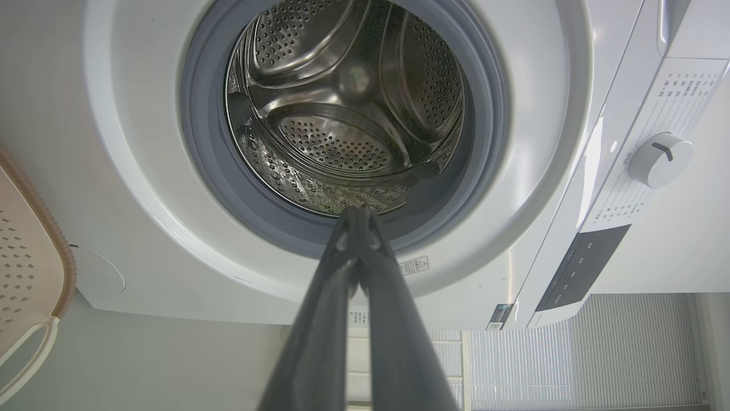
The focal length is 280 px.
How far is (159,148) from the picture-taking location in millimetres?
315

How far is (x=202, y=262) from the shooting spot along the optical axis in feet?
1.260

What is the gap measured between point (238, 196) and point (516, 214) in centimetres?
34.1

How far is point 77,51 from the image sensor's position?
24.4 cm

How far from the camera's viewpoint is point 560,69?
0.252m

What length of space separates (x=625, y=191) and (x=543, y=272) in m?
0.138

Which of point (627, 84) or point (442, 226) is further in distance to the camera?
point (442, 226)

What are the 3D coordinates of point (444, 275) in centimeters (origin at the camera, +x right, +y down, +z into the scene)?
(11.4, 10.9, 39.3)

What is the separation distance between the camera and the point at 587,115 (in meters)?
0.261

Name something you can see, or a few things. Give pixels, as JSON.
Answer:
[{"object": "pale ribbed panel", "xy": [570, 354]}]

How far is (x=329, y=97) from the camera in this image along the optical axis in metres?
0.646

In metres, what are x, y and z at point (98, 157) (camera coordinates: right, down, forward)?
(-0.295, -0.045, 0.303)

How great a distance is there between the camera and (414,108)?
64.8 centimetres

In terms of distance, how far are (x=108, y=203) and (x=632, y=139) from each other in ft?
1.960

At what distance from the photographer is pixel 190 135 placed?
12.02 inches

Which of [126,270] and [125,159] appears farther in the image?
[126,270]

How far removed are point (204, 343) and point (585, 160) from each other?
1.018 metres
